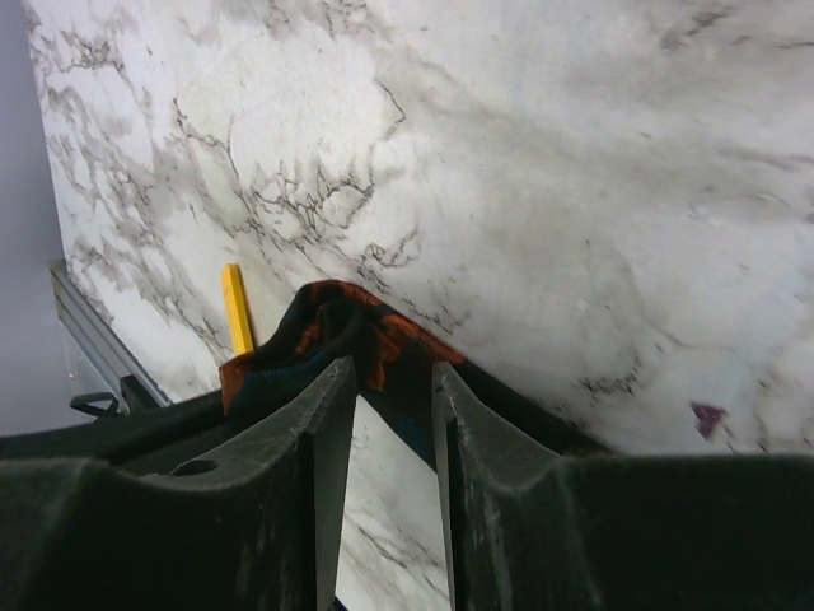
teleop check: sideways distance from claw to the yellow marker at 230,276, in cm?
Left by 8.3 centimetres

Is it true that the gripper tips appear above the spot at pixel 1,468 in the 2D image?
Yes

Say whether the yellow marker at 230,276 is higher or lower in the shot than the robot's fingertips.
Higher

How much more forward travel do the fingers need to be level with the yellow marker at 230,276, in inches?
3.6 inches

